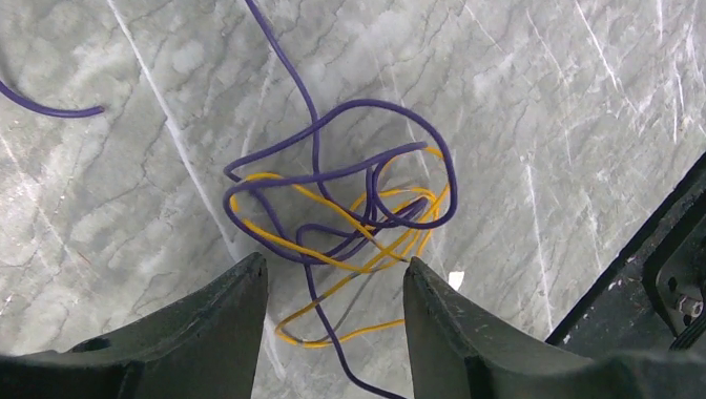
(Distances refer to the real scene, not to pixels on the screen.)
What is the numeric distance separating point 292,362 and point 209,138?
0.088 metres

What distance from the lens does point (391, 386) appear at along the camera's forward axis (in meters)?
0.192

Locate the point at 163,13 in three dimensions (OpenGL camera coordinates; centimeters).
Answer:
(-5.3, 5.2, -12.7)

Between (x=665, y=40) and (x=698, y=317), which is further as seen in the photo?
(x=698, y=317)

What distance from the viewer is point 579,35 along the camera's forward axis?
19.2cm

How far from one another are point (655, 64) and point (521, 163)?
3.53 inches

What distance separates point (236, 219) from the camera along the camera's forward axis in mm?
148

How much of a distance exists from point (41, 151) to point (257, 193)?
0.199 feet

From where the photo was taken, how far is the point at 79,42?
12.0cm

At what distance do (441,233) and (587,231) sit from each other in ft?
0.289

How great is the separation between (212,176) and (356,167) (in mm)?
49

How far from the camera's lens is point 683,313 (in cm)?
26.2

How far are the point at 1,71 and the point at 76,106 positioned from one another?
18mm

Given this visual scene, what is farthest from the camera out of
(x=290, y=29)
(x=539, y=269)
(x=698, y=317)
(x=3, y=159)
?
(x=698, y=317)

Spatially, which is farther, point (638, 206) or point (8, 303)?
point (638, 206)

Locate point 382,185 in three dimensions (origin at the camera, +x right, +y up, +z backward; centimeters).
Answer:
(1.1, 0.5, -16.8)

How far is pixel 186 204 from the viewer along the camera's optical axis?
0.140 meters

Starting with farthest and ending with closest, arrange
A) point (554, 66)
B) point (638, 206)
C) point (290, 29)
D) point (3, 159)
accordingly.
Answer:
point (638, 206) > point (554, 66) > point (290, 29) > point (3, 159)

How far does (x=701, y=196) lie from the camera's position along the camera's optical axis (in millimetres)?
253

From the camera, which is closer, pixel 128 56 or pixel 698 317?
pixel 128 56

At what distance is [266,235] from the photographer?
0.154 m

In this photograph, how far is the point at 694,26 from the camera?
22.2cm

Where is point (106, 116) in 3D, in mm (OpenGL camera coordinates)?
(-69, 23, -126)
